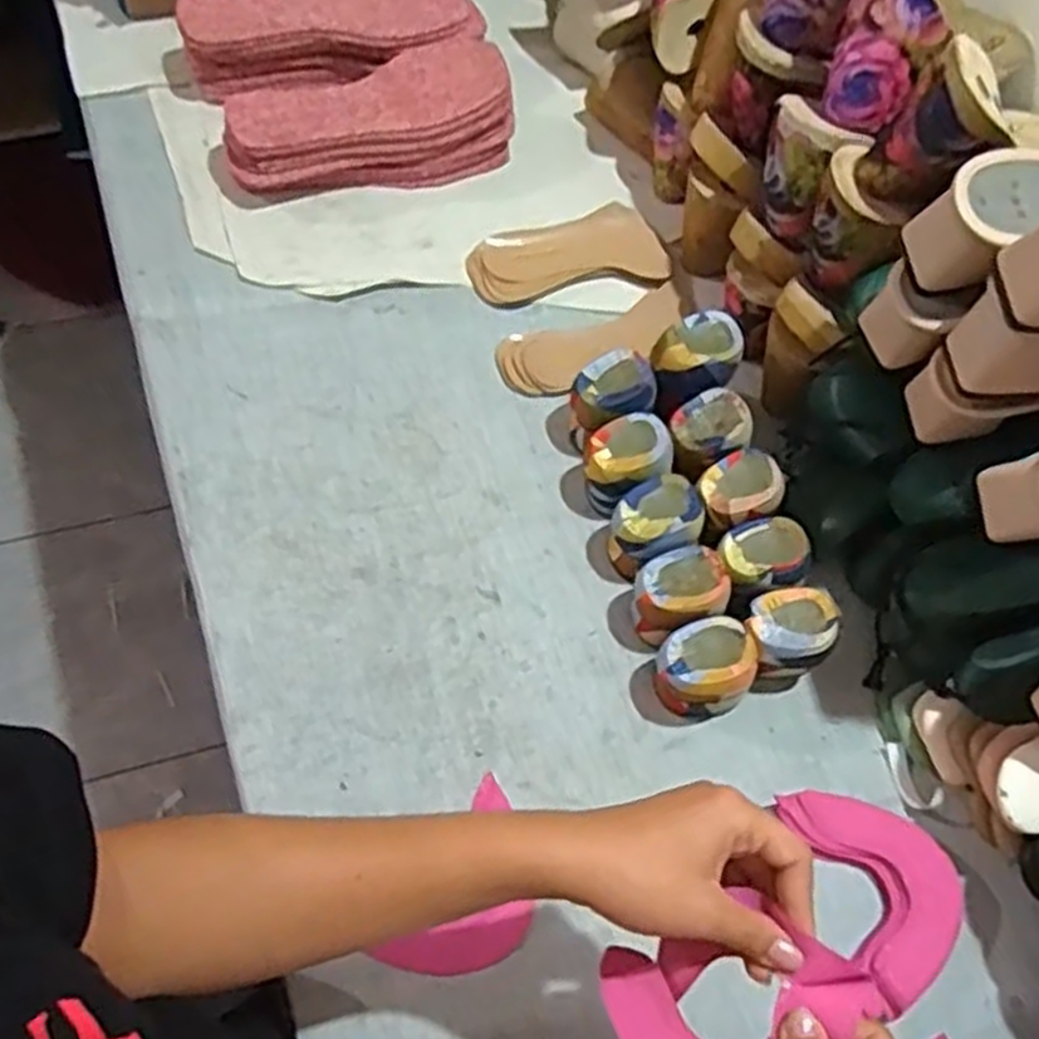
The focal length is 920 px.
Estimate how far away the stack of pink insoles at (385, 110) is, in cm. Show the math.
Opposite edges: (227, 167), (512, 92)
Actual size ≈ 25.2 cm
Size in pixels = √((512 - 227)² + (167 - 92)²) = 295 px
Distance from the camera = focal length × actual size / size in pixels = 920 × 25.2 / 295 = 78.6 cm
